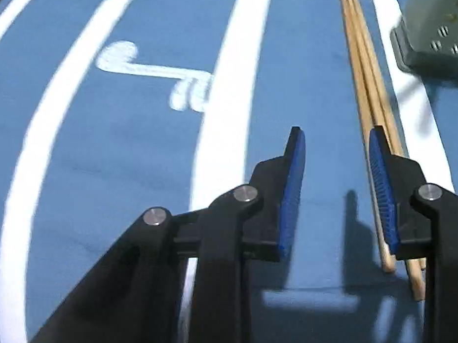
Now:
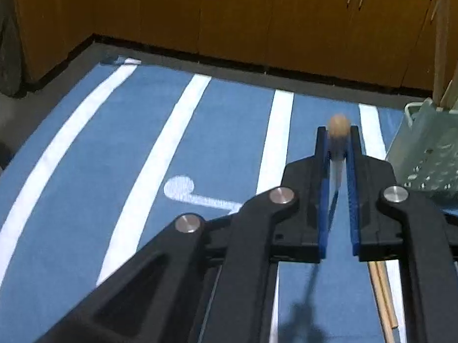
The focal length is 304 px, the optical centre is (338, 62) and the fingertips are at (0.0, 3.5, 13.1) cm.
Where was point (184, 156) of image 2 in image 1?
[131, 20]
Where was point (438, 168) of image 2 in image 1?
out of view
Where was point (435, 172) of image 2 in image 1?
out of view
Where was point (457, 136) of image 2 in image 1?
out of view
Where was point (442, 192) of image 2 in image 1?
out of view
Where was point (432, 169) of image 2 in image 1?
out of view
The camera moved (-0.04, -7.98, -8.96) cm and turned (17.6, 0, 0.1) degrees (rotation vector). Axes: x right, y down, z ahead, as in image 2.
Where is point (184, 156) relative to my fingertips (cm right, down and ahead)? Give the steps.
Same point in image 1: (131, 20)
Lens distortion: too large to triangulate
Estimated depth ≈ 30.6 cm
Right of the camera ≈ -17.8 cm
Down from the camera ≈ 10.9 cm
Offset = (right, down, depth) - fingertips = (-17.8, 10.9, 30.6) - (0.0, 3.5, 13.1) = (-17.8, 7.4, 17.5) cm
If I closed now, would that point be between the fingertips? no
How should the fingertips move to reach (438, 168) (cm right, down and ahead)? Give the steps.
Same point in image 1: out of view, so can't triangulate
Estimated depth ≈ 29.9 cm
Right of the camera ≈ 10.7 cm
Down from the camera ≈ 11.4 cm
Offset = (right, down, depth) - fingertips = (10.7, 11.4, 29.9) - (0.0, 3.5, 13.1) = (10.7, 7.9, 16.8) cm
If I closed now, would that point be between the fingertips? no
